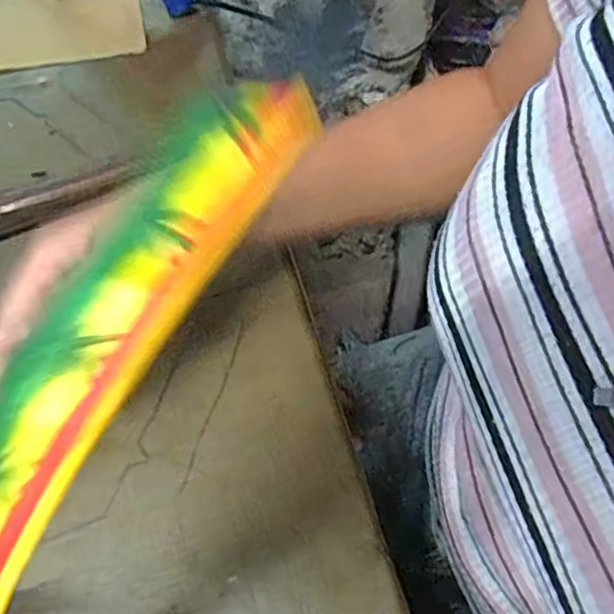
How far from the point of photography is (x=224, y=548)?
0.972 ft

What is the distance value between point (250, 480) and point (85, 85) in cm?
32.0

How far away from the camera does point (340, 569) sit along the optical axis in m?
0.291

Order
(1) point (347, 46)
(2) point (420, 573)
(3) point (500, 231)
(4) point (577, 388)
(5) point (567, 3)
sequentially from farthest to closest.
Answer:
(1) point (347, 46)
(2) point (420, 573)
(5) point (567, 3)
(3) point (500, 231)
(4) point (577, 388)

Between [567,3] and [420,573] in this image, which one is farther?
[420,573]

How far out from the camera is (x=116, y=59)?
490 mm

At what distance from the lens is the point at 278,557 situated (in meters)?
0.296

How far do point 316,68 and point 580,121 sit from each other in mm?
456

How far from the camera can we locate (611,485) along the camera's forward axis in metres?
0.181

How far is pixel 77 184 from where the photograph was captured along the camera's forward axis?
0.394 meters

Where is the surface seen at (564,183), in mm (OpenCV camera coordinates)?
(83, -40, 206)

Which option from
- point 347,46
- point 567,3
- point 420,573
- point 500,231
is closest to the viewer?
point 500,231

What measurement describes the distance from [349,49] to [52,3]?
263 mm

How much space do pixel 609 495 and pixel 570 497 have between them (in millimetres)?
12

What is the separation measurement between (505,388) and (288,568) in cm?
14.0

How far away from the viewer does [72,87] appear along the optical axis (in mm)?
473

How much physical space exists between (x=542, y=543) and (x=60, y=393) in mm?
151

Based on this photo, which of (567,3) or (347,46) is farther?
(347,46)

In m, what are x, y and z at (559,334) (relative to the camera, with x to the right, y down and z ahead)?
(0.079, 0.009, 0.201)

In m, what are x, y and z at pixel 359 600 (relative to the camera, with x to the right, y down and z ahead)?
(0.023, 0.126, 0.281)

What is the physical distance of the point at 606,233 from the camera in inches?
7.43

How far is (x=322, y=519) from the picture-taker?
0.305 m
